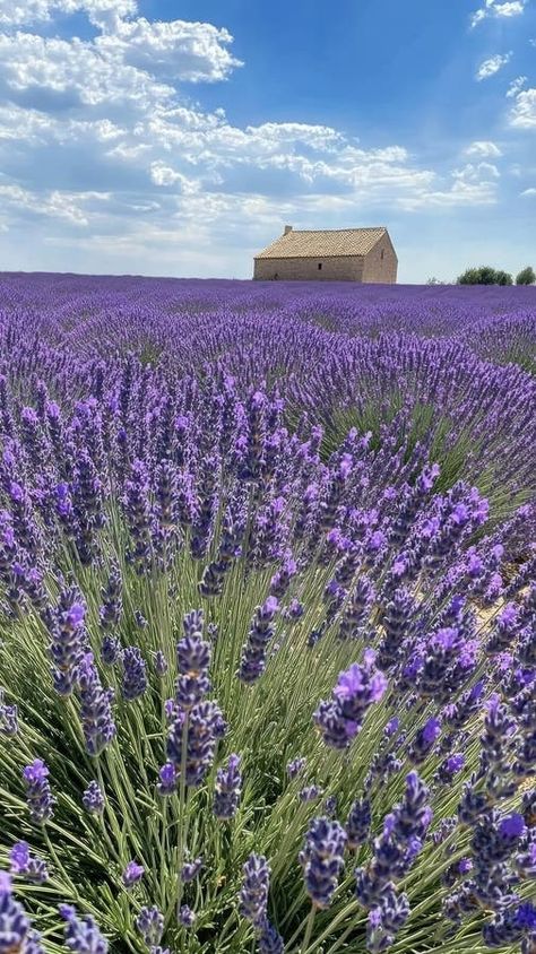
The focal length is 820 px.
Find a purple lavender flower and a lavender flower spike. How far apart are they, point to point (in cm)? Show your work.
Purple lavender flower: pixel (95, 708), depth: about 46.2 cm
Lavender flower spike: pixel (322, 859), depth: about 45.1 cm
Difference in the image plane: about 15.1 cm
Depth difference = 46.2 - 45.1 = 1.1 cm
Distance = sqrt(difference in the image plane^2 + depth difference^2) = sqrt(15.1^2 + 1.1^2) = 15.1 cm
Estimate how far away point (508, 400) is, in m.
0.583
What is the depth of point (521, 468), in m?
0.575
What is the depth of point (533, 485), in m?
0.574
